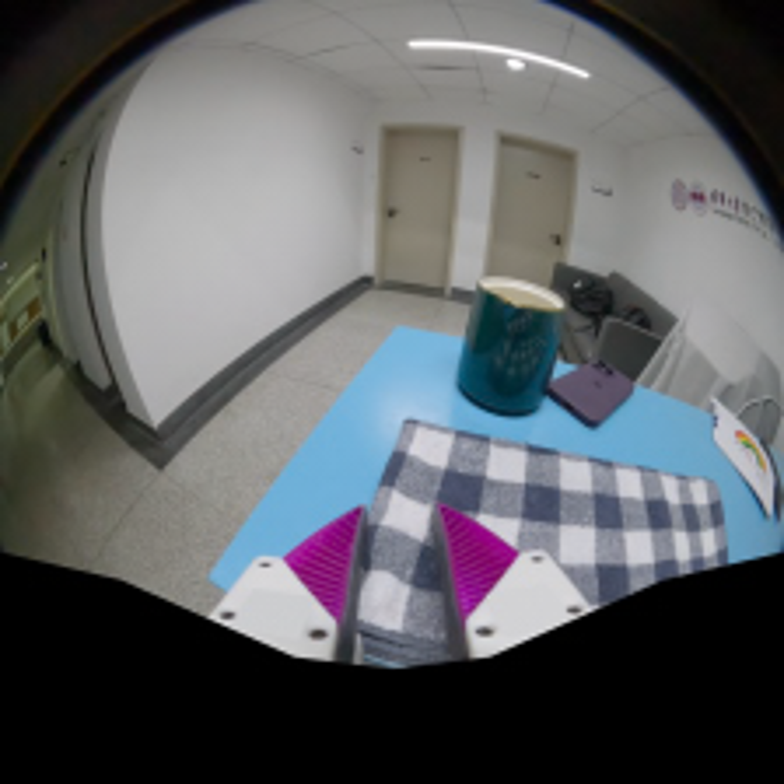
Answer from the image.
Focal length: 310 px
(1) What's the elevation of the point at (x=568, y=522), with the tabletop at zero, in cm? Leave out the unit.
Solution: 1.8
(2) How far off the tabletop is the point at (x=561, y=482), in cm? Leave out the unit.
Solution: 1.8
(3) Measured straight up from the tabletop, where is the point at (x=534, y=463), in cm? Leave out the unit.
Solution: 1.7
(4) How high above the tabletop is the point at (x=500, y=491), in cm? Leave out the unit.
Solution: 1.8
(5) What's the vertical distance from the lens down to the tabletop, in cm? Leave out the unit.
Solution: 19.6
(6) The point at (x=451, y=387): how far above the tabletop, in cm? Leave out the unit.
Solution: 0.0
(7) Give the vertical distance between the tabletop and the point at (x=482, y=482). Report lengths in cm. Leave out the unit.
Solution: 1.8
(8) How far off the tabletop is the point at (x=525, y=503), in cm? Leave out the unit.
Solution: 1.8
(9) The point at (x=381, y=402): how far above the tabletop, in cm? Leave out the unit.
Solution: 0.0
